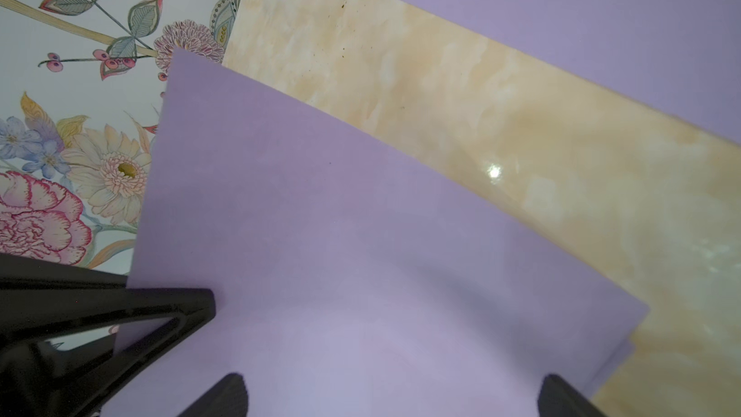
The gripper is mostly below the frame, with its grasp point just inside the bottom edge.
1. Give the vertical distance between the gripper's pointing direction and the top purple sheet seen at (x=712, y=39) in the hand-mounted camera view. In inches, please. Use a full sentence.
Measured in the wrist cam image, the top purple sheet seen at (x=712, y=39)'s vertical distance from the end effector's aim line is 3.7 inches up.
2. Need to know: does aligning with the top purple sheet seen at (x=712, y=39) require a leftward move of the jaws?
nope
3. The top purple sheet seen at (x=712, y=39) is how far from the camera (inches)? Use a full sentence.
In camera coordinates, the top purple sheet seen at (x=712, y=39) has a depth of 3.9 inches.
